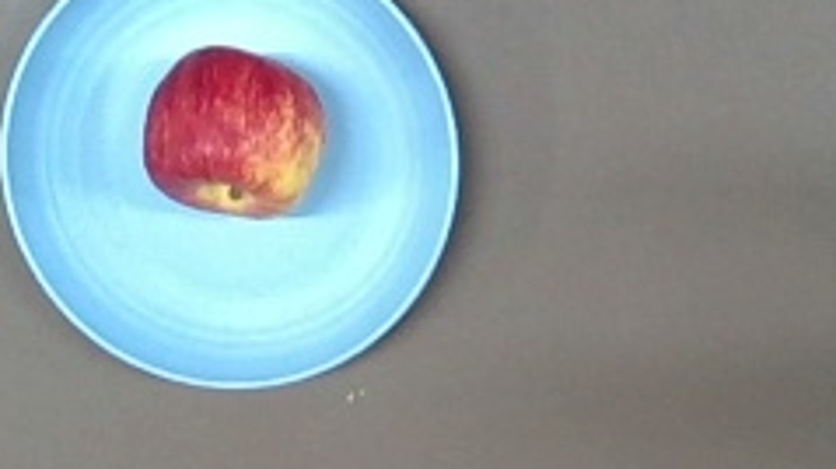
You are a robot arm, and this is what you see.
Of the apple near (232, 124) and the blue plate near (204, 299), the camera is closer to the apple.
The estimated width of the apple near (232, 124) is 71 millimeters.
